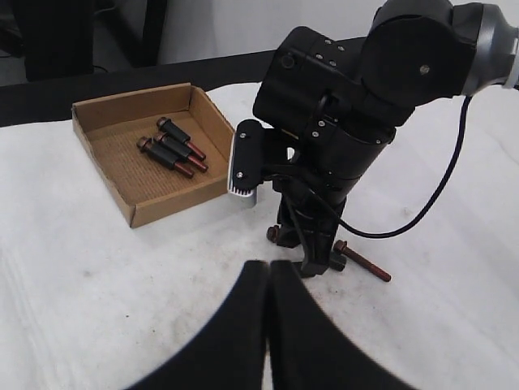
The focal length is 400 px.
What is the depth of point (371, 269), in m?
0.467
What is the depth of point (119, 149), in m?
0.471
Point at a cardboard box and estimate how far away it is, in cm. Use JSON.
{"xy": [174, 204], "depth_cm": 42.3}
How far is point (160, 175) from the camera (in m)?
0.464
